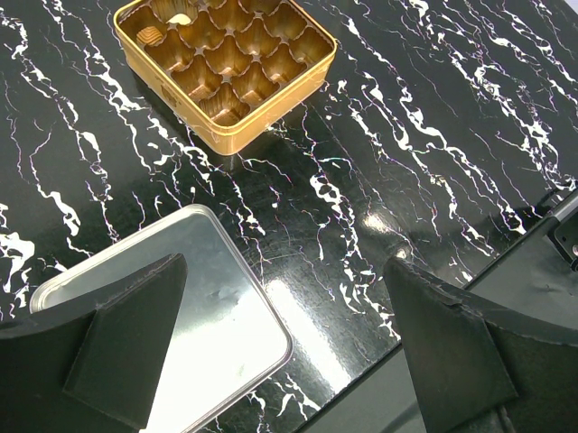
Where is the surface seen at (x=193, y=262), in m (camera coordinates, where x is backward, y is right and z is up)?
(-0.356, -0.098, -0.043)

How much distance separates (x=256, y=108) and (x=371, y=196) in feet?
0.544

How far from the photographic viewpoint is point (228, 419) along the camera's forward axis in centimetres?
32.2

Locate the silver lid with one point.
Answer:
(181, 316)

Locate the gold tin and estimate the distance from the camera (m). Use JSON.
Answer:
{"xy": [226, 63], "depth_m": 0.400}

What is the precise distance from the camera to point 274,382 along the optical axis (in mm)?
338

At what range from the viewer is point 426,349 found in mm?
109

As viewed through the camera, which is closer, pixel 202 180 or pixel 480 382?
pixel 480 382

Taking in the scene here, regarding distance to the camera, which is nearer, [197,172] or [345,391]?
[345,391]

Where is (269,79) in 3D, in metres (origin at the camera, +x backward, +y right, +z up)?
(-0.383, -0.023, 0.153)

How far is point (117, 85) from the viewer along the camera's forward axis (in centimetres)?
39.9

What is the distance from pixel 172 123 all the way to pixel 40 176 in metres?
0.144

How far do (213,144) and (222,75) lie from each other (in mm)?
73

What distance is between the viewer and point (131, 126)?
388mm

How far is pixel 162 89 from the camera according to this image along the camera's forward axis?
0.380m

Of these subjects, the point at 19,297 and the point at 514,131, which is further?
the point at 514,131

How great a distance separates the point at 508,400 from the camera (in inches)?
2.74

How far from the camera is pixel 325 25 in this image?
1.569 feet

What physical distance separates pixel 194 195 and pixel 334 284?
17.8cm
